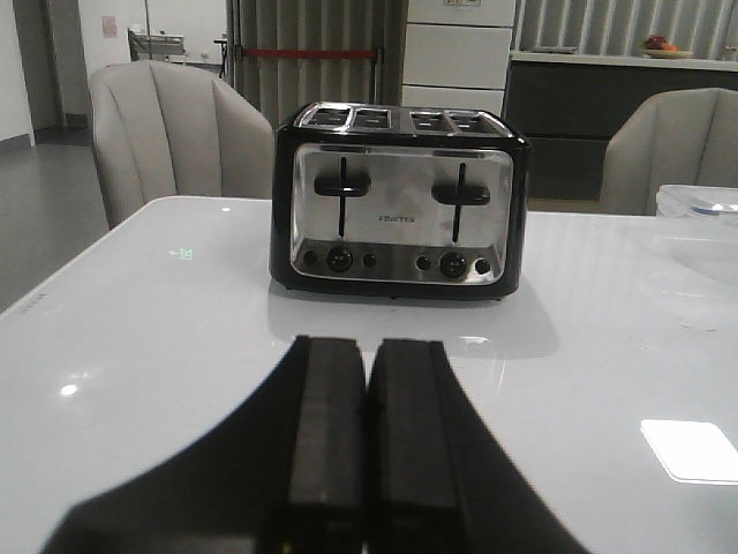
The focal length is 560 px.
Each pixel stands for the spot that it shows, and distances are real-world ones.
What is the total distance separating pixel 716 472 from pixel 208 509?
1.365 ft

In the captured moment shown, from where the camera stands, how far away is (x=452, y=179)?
0.55 metres

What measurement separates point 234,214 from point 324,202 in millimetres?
336

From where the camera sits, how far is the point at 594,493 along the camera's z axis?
35.4cm

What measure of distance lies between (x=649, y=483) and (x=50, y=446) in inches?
15.27

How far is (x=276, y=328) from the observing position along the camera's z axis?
53.1cm

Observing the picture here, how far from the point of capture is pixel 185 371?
46.0 cm

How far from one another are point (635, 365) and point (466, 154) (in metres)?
0.24

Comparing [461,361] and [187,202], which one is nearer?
[461,361]

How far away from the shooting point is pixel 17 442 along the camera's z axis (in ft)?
1.23

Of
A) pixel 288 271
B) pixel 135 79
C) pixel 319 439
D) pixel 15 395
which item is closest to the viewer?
pixel 319 439

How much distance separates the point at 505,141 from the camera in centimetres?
54.2

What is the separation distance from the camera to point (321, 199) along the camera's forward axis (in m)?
0.56

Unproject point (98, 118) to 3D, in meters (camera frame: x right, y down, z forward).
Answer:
(-0.636, -0.312, 1.336)

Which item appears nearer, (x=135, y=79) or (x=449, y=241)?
(x=449, y=241)

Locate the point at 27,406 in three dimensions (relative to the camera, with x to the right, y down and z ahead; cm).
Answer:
(-24.5, 11.1, 40.8)

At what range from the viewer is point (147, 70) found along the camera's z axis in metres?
1.49

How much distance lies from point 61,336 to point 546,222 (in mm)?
678

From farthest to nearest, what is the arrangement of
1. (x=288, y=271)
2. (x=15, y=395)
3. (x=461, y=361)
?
(x=288, y=271), (x=461, y=361), (x=15, y=395)

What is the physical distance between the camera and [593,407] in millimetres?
437

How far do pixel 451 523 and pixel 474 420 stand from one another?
24mm

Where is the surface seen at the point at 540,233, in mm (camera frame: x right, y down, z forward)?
(249, -26, 830)

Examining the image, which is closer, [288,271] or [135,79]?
[288,271]
